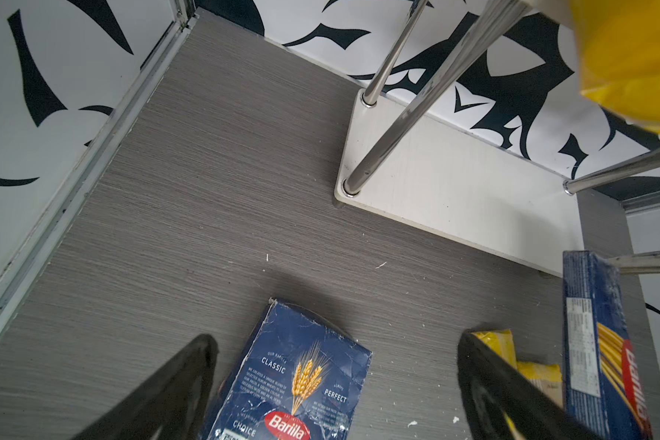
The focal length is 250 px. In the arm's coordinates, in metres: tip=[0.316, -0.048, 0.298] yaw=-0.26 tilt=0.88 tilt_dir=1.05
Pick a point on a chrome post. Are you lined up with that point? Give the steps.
Chrome post: at (505, 9)
Spot straight below the gripper: (276, 325)
Offset right in the picture ~ 0.081 m
Offset up in the picture ~ 0.150 m
Picture right, in the arm's axes = (cos(yaw), sin(yaw)) = (cos(-0.26), sin(-0.26)) = (0.966, -0.257)
Picture up, in the arm's axes = (-sin(yaw), cos(yaw)) = (0.257, 0.966)
Move = offset right * picture right + offset up * picture up = 0.081 * (0.966, -0.257) + 0.150 * (0.257, 0.966) = (0.117, 0.124) m
Target = tip + move = (0.316, -0.048) + (0.117, 0.124) = (0.433, 0.076) m
Length of the move = sqrt(0.117**2 + 0.124**2) = 0.170 m
Lined up (within 0.02 m)? 0.170 >= 0.02, so no
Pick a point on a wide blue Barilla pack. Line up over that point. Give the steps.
Wide blue Barilla pack: at (288, 396)
Spot straight below the gripper: (276, 325)
Offset right in the picture ~ 0.016 m
Offset up in the picture ~ -0.064 m
Picture right, in the arm's axes = (cos(yaw), sin(yaw)) = (cos(-0.26), sin(-0.26)) = (0.966, -0.257)
Picture up, in the arm's axes = (-sin(yaw), cos(yaw)) = (0.257, 0.966)
Move = offset right * picture right + offset up * picture up = 0.016 * (0.966, -0.257) + (-0.064) * (0.257, 0.966) = (-0.001, -0.066) m
Target = tip + move = (0.316, -0.048) + (-0.001, -0.066) = (0.315, -0.114) m
Length of the move = sqrt((-0.001)**2 + (-0.066)**2) = 0.066 m
Lined up before moving (within 0.02 m)? 0.066 >= 0.02, so no
